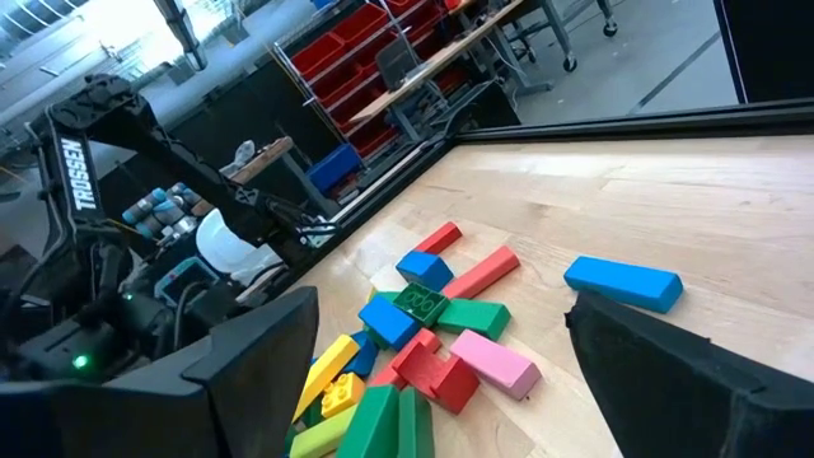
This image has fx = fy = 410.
Suppose a sheet of paper hides the photo's right half. Would most of the blue block at pixel column 642, row 286 be hidden? yes
To drag the green block at pixel column 413, row 434 away from the blue block at pixel column 642, row 286, should I pull it rightward in the picture? no
Cropping away the lower part of the picture bit by bit, which of the green block at pixel column 413, row 434 or the blue block at pixel column 642, row 286 is the last to remain? the blue block
When painting this scene from back to front, would the long red block at pixel column 501, row 261 be painted after the blue block at pixel column 642, row 286? no
I want to add a text label beside the long red block at pixel column 501, row 261 on its side away from the gripper. Should it go to the left or right of the long red block at pixel column 501, row 261? right
If a ripple spread out evenly in all directions from the camera, which object would it pass first, the blue block at pixel column 642, row 286 or the long red block at pixel column 501, row 261? the blue block
